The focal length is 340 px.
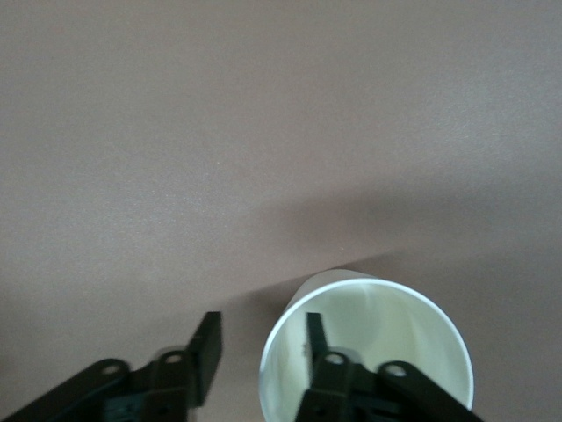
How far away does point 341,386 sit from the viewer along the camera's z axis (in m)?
0.103

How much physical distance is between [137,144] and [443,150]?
7.23 inches

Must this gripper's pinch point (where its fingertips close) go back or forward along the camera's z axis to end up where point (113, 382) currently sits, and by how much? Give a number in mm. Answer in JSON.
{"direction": "back", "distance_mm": 59}

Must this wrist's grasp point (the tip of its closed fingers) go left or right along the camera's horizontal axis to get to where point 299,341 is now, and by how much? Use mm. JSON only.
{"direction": "right", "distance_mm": 20}

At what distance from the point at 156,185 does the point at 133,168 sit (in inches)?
0.72

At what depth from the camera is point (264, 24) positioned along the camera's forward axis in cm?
20.4

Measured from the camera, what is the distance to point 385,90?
201 mm

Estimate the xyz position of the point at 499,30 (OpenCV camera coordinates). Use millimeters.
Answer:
(127, -109, 199)

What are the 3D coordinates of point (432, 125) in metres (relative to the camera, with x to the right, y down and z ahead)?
(0.088, -0.053, 0.201)

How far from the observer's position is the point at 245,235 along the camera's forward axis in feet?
0.671

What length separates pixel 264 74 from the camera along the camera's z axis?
0.669 feet

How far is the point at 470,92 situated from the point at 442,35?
0.124ft

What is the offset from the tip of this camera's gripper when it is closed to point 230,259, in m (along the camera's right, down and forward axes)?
(-0.022, -0.035, 0.041)

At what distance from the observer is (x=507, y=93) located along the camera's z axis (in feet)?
0.653

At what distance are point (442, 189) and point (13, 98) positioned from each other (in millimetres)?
267

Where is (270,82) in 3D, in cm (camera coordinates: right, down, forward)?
(-0.8, -8.0, 20.4)

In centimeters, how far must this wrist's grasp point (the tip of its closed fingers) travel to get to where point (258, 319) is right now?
4.0

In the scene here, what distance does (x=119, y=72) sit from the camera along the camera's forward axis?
207 millimetres

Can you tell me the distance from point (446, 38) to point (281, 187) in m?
0.132

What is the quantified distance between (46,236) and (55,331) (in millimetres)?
60

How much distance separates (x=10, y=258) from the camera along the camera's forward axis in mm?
210

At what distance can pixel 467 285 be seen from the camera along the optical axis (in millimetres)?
200
